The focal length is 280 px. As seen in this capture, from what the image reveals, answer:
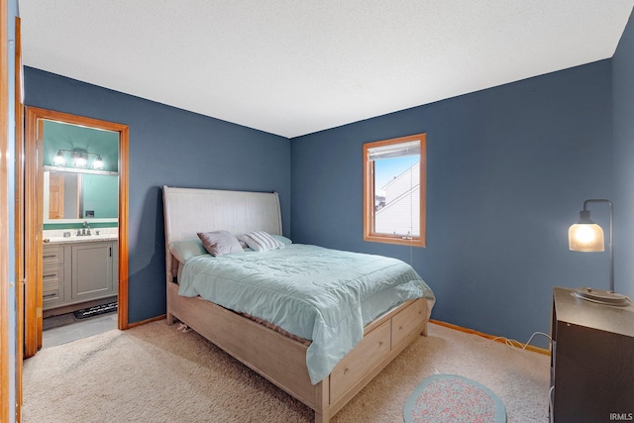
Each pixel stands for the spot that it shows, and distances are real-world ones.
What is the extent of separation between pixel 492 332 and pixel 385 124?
2.61 meters

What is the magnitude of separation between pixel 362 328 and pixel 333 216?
238 cm

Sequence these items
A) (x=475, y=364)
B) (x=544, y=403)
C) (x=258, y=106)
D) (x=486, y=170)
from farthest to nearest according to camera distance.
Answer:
(x=258, y=106), (x=486, y=170), (x=475, y=364), (x=544, y=403)

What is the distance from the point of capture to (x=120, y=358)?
240cm

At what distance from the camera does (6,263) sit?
2.07ft

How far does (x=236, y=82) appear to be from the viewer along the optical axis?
2705mm

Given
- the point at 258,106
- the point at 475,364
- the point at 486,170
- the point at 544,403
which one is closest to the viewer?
the point at 544,403

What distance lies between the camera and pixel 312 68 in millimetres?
2434

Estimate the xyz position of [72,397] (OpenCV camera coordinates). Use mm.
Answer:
(-1677, 1279, 1900)

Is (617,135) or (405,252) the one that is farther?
(405,252)

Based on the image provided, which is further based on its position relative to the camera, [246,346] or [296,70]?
[296,70]

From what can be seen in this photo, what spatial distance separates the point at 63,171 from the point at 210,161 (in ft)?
6.65

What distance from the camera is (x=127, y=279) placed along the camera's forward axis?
3006 millimetres

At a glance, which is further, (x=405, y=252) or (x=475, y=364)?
(x=405, y=252)

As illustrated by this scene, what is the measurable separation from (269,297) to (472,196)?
2311mm

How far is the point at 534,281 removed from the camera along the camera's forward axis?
2.55m

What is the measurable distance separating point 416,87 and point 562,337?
2371 mm

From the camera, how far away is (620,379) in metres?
1.14

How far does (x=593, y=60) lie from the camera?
229 centimetres

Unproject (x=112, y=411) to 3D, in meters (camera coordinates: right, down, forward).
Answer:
(-1.31, 1.28, 1.78)

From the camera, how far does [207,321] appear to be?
8.29 feet

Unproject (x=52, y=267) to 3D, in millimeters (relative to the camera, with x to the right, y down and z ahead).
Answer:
(-3167, 675, 3307)

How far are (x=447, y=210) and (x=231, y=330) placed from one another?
2489 mm
